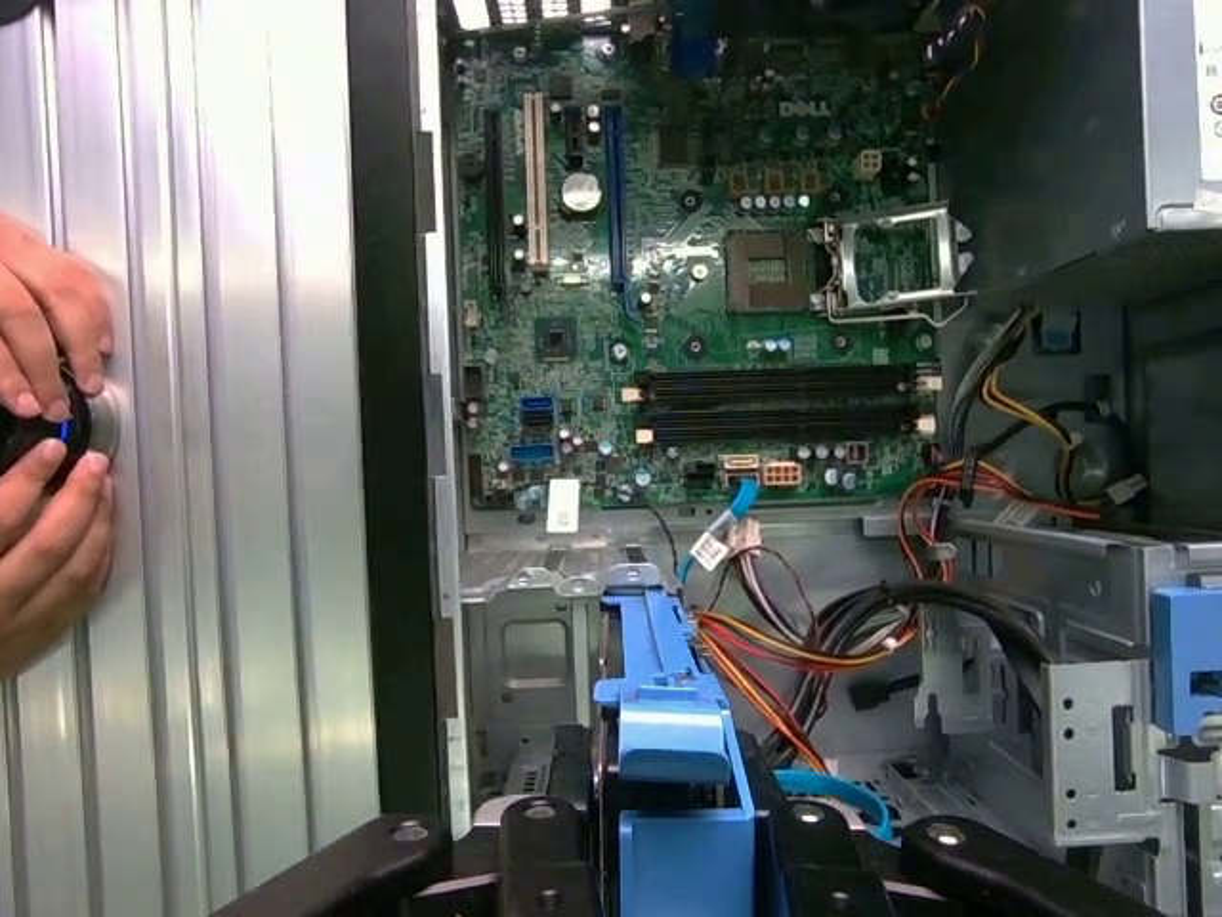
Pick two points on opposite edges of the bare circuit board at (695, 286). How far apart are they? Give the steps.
Actual size ≈ 21.8 cm
Edge pixels: (690, 77), (701, 501)
Size in pixels = √((701 − 690)² + (501 − 77)²) = 424 px
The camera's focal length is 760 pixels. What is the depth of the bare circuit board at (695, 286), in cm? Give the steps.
Depth = focal length × actual size ÷ size in pixels = 760 × 21.8 ÷ 424 = 39.1 cm
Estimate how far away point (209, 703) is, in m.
0.403
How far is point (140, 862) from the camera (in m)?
0.402
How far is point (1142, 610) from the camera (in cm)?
24.8
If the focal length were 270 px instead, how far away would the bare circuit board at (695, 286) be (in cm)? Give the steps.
Depth = focal length × actual size ÷ size in pixels = 270 × 21.8 ÷ 424 = 13.9 cm
